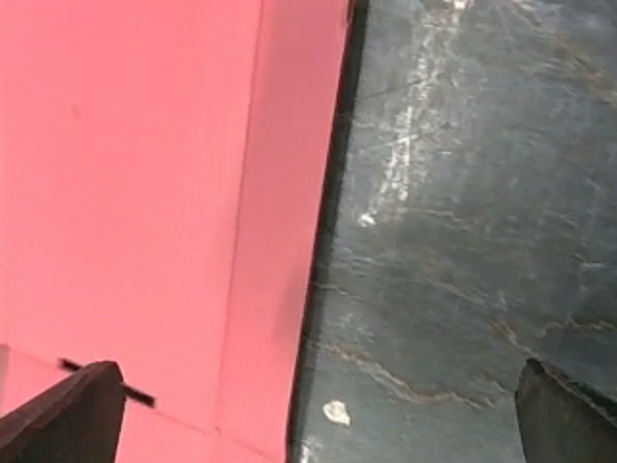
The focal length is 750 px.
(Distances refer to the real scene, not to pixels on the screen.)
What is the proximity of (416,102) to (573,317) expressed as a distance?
0.054 m

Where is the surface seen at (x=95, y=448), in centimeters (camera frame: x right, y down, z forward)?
(-3.8, 3.9, 13.2)

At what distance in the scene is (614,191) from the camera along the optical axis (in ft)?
0.457

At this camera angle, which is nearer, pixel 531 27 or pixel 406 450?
pixel 531 27

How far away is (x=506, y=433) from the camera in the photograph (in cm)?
16.0

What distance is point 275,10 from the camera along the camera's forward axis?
0.166 metres

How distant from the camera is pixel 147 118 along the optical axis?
0.187 m

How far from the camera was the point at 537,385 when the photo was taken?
13.4cm

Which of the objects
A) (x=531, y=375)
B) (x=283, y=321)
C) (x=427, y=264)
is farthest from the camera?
(x=283, y=321)

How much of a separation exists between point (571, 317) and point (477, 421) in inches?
1.30

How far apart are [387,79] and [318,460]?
0.314ft

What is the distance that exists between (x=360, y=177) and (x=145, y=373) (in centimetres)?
8.6

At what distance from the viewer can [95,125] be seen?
19.5 cm

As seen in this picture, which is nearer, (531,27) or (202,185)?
(531,27)

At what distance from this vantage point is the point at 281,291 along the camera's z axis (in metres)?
0.181

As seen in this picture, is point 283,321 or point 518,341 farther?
point 283,321

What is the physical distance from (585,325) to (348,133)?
0.063 m

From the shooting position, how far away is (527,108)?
0.144 meters

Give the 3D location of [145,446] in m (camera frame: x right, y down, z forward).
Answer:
(-0.046, 0.061, 0.211)

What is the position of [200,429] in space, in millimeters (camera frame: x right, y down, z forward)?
(-29, 54, 202)

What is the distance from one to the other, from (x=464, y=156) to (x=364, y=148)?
2.2 centimetres

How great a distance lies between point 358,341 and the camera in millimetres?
174

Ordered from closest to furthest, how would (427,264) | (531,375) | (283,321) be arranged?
1. (531,375)
2. (427,264)
3. (283,321)
